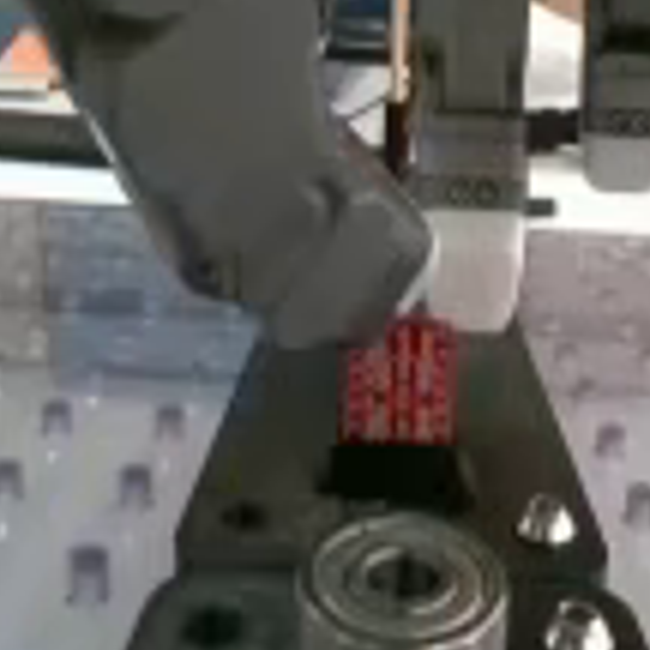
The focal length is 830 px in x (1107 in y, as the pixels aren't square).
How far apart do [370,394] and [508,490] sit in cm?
2.8

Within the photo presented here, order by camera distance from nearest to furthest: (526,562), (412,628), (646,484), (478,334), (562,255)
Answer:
(412,628)
(526,562)
(646,484)
(478,334)
(562,255)

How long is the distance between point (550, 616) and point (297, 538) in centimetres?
4.1

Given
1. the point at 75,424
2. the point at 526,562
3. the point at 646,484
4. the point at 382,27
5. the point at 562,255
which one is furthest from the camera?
the point at 382,27

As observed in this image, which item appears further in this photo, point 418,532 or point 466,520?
point 466,520

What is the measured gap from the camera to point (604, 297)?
0.28 m

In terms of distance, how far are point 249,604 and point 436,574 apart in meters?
0.03

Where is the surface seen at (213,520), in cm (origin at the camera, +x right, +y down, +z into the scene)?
(-1.7, 2.4, 14.1)

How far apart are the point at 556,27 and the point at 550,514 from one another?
96.5 cm

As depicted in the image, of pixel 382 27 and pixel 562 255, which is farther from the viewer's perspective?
pixel 382 27

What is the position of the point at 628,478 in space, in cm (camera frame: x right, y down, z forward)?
(6.4, 2.5, 17.0)

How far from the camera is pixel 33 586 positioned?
0.466ft

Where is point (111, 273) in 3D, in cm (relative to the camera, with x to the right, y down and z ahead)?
(-7.1, -1.4, 29.0)

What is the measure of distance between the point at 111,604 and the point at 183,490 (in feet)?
0.10

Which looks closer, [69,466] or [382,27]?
[69,466]

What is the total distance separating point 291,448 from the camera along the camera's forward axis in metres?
0.16

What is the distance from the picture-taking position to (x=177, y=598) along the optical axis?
0.402 feet

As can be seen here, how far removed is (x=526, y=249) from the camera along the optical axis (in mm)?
330

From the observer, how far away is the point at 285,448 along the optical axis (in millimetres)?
163

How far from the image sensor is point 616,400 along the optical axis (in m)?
0.20

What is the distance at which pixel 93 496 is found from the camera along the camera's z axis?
0.17m

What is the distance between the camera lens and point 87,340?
0.24 meters
